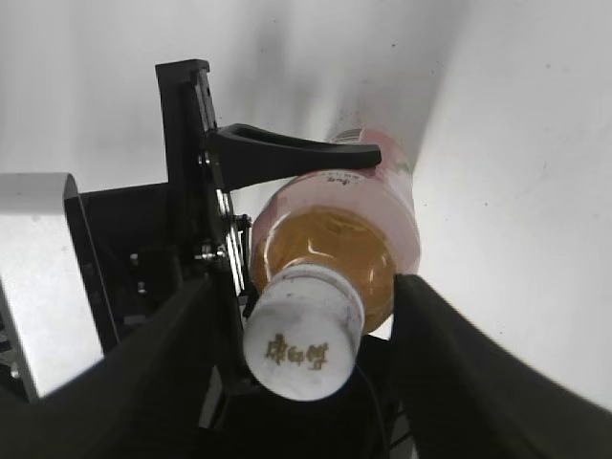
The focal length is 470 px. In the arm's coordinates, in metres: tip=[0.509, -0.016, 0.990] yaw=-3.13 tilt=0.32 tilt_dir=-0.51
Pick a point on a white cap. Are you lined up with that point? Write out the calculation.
White cap: pixel (304, 325)
Going straight down, the gripper lands at: (303, 310)
Offset right in the picture ≈ 0.003 m
Offset up in the picture ≈ 0.002 m
Picture right, in the arm's axes = (cos(yaw), sin(yaw)) = (cos(-3.13), sin(-3.13)) = (-1.000, -0.012)
Picture up, in the arm's axes = (-sin(yaw), cos(yaw)) = (0.012, -1.000)
Move = offset right * picture right + offset up * picture up = 0.003 * (-1.000, -0.012) + 0.002 * (0.012, -1.000) = (-0.003, -0.002) m
New position = tip + move = (0.509, -0.016) + (-0.003, -0.002) = (0.506, -0.018) m
Distance to move = sqrt((-0.003)^2 + (-0.002)^2) = 0.004 m
Lined up (within 0.02 m)? 0.004 < 0.02, so yes
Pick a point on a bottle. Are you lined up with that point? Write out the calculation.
Bottle: pixel (335, 234)
Going straight down, the gripper lands at: (303, 310)
Offset right in the picture ≈ 0.002 m
Offset up in the picture ≈ 0.012 m
Picture right, in the arm's axes = (cos(yaw), sin(yaw)) = (cos(-3.13), sin(-3.13)) = (-1.000, -0.012)
Picture up, in the arm's axes = (-sin(yaw), cos(yaw)) = (0.012, -1.000)
Move = offset right * picture right + offset up * picture up = 0.002 * (-1.000, -0.012) + 0.012 * (0.012, -1.000) = (-0.002, -0.012) m
New position = tip + move = (0.509, -0.016) + (-0.002, -0.012) = (0.507, -0.028) m
Distance to move = sqrt((-0.002)^2 + (-0.012)^2) = 0.012 m
Lined up (within 0.02 m)? 0.012 < 0.02, so yes
